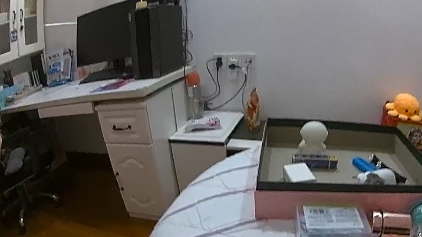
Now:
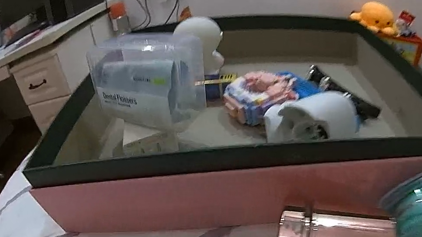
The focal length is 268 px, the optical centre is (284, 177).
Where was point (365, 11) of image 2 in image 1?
[397, 101]
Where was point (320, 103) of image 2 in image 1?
[383, 172]
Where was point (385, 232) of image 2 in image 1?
[408, 218]
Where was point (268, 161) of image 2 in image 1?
[369, 190]
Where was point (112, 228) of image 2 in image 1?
[294, 216]
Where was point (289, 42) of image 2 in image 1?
[357, 139]
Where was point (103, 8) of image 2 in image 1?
[182, 74]
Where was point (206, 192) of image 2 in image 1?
[346, 200]
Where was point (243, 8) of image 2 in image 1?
[299, 93]
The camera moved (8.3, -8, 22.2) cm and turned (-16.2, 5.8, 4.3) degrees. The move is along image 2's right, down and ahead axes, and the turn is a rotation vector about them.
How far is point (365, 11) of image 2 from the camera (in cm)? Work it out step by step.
Same point in image 1: (397, 101)
Lens distortion: too large to triangulate
Estimated depth ≈ 90.4 cm
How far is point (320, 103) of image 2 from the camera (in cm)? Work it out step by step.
Same point in image 1: (383, 172)
Lens distortion: too large to triangulate
Estimated depth ≈ 14.6 cm
